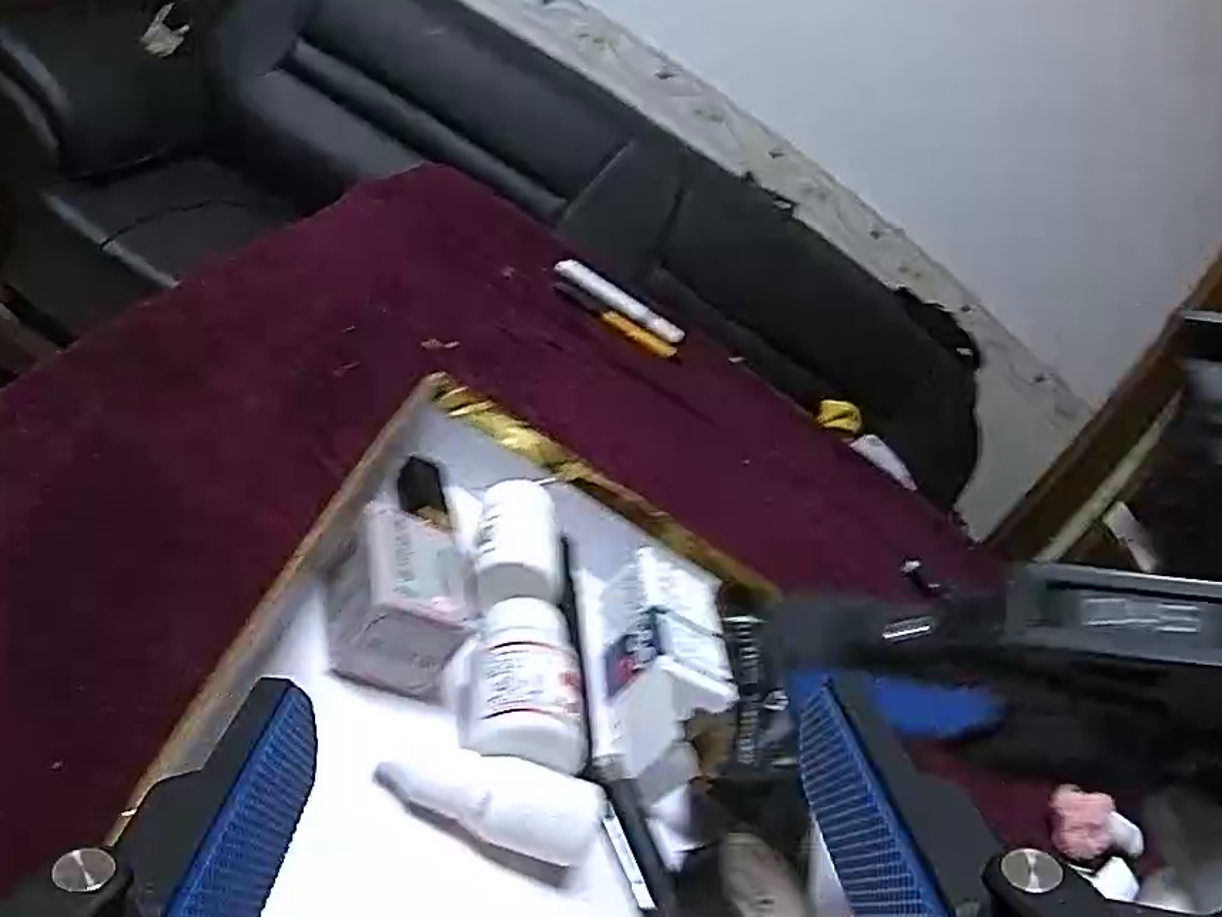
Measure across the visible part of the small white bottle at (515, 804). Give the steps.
Actual size ≈ 6.2 cm
Opposite edges: (384, 760), (598, 833)
Apparent size = √((598 - 384)² + (833 - 760)²) = 226 px
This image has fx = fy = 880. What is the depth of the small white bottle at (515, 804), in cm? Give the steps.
Distance = focal length · actual size / apparent size = 880 · 6.2 / 226 = 24.1 cm
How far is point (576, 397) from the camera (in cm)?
53.5
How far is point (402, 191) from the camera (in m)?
0.635
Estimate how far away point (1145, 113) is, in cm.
154.6
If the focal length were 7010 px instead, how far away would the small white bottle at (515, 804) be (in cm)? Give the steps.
Distance = focal length · actual size / apparent size = 7010 · 6.2 / 226 = 192.3 cm
